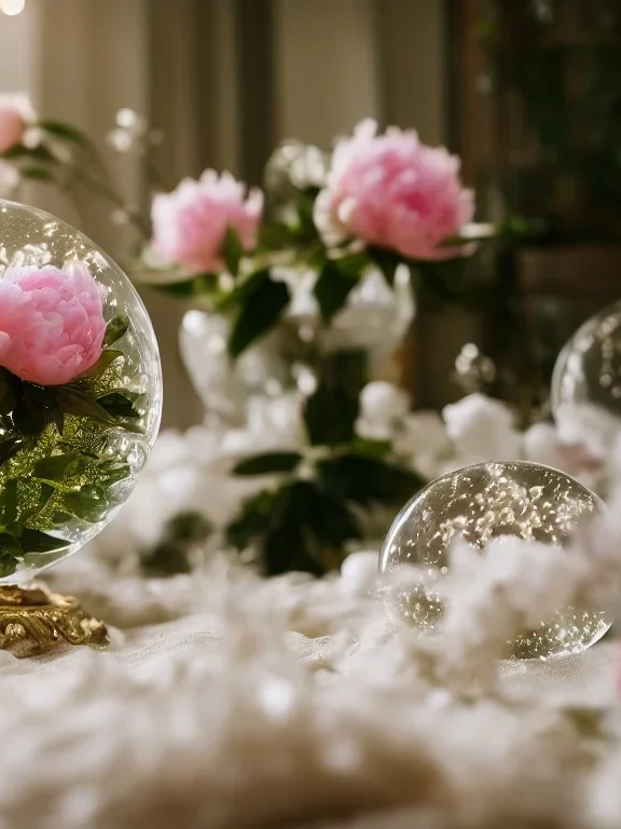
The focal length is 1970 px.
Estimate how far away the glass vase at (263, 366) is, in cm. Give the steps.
Opposite edges: (189, 377), (410, 282)
Physical size ≈ 19.8 cm
Apparent size = √((410 - 189)² + (377 - 282)²) = 241 px
Distance from the camera = focal length × physical size / apparent size = 1970 × 19.8 / 241 = 161.9 cm
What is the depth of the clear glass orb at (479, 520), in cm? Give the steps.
Opposite edges: (401, 615), (608, 615)
Physical size ≈ 12.3 cm
Apparent size = 608 - 401 = 207 px
Distance from the camera = focal length × physical size / apparent size = 1970 × 12.3 / 207 = 117.1 cm
